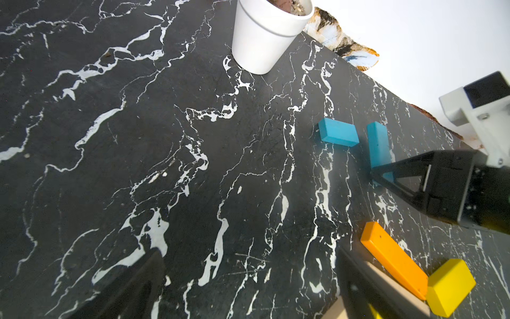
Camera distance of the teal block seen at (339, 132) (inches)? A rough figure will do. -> It's about 10in away.
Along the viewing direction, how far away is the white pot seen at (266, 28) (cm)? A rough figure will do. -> 20cm from the camera.
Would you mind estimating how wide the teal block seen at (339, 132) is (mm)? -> About 32mm.
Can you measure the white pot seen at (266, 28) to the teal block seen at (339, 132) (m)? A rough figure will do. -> It's about 0.16m.
